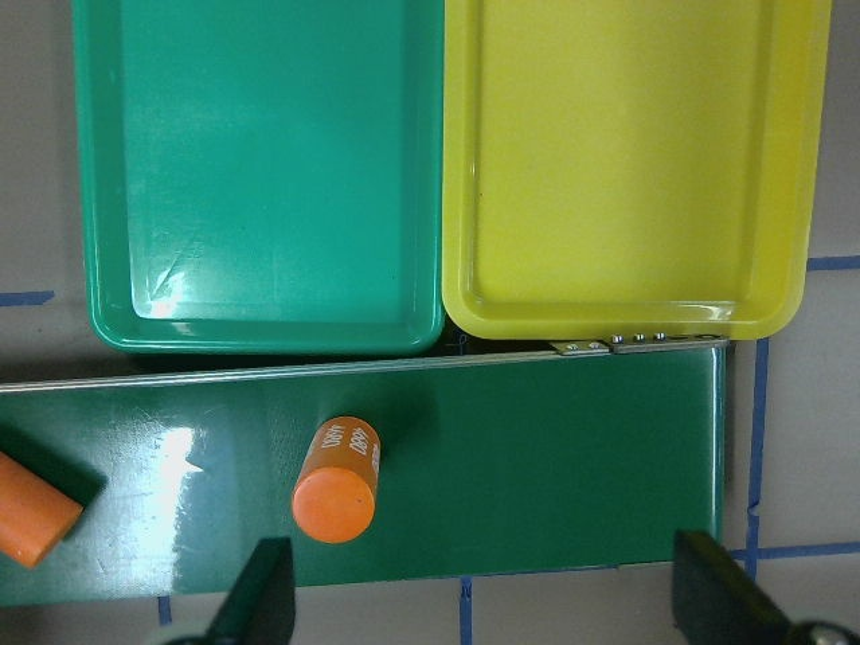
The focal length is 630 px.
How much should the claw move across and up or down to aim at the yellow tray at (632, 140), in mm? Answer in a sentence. Correction is 134 mm to the right and 158 mm up.
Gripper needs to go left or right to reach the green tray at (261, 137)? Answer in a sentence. That's left.
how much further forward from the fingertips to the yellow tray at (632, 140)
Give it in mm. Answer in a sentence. The yellow tray at (632, 140) is 321 mm ahead.
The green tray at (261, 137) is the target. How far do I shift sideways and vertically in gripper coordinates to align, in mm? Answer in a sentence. In the gripper's own frame, pointing the fingers straight at the green tray at (261, 137) calls for a shift of 136 mm to the left and 158 mm up.
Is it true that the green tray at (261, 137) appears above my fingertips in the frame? Yes.
